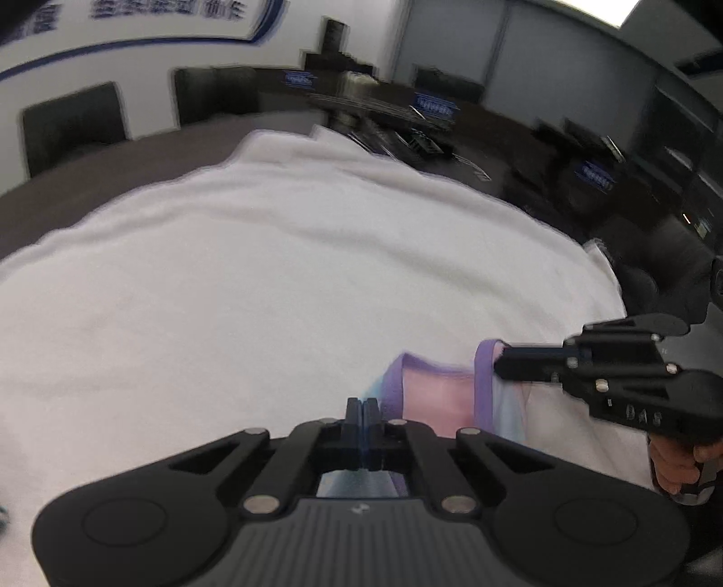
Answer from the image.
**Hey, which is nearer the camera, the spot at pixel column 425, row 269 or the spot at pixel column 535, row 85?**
the spot at pixel column 425, row 269

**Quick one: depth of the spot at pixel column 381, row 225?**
393 mm

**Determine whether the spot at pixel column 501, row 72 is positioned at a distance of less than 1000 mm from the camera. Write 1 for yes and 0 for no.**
0

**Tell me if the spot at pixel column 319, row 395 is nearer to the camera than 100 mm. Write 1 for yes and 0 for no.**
0

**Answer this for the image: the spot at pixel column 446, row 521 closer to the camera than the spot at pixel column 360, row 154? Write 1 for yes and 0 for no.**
1

